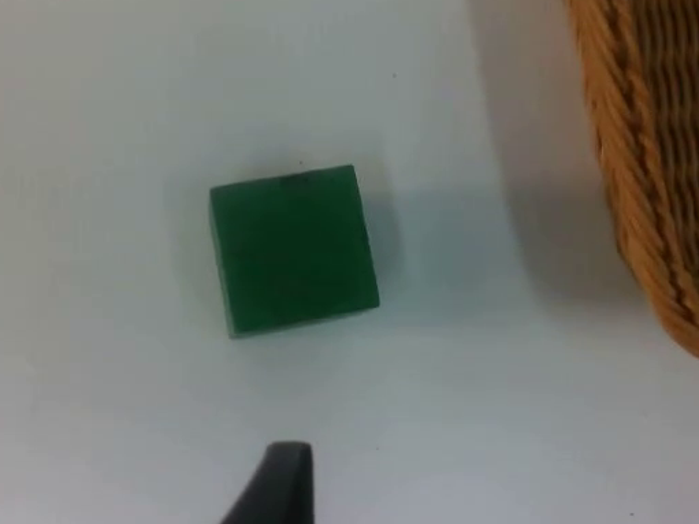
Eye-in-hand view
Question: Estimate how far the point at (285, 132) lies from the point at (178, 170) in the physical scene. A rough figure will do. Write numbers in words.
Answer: Four centimetres.

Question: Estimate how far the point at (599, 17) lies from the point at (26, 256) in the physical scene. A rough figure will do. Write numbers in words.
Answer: Twenty-two centimetres.

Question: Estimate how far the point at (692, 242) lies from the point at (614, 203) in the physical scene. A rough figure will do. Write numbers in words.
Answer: Four centimetres.

